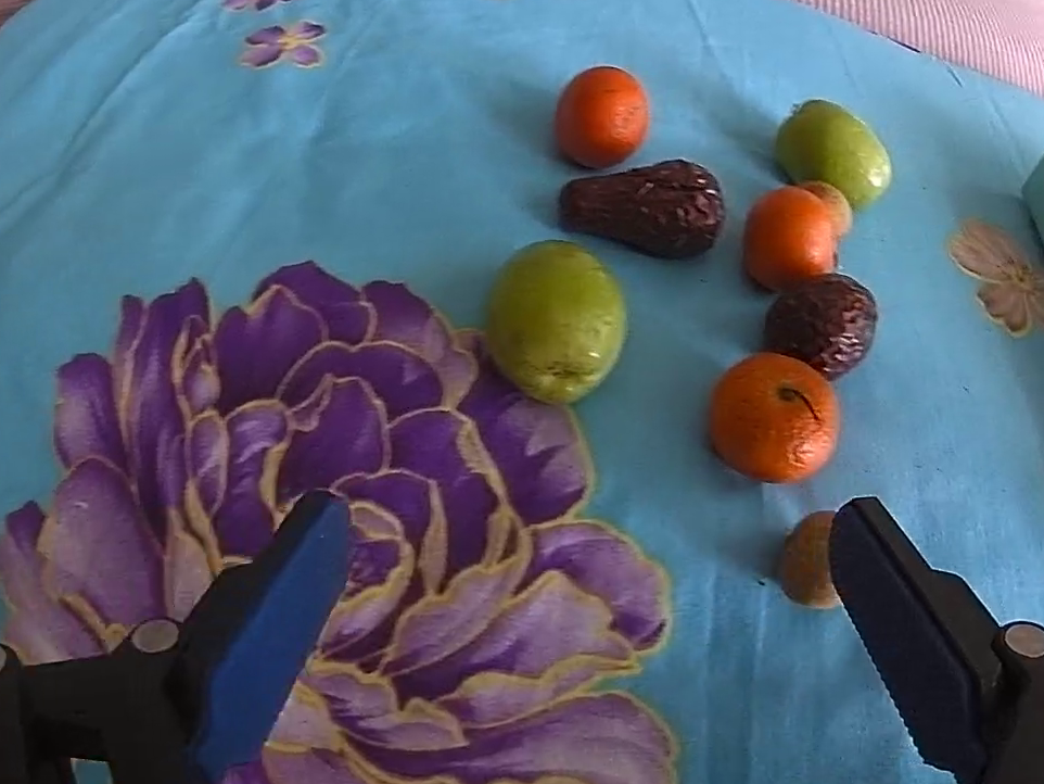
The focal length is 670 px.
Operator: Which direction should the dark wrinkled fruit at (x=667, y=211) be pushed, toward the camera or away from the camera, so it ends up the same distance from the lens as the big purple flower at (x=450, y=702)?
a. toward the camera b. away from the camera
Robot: a
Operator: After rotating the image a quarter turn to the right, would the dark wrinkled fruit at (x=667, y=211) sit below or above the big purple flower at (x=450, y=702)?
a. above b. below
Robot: b
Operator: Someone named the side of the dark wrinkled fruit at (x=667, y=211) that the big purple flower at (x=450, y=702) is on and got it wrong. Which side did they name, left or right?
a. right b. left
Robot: a
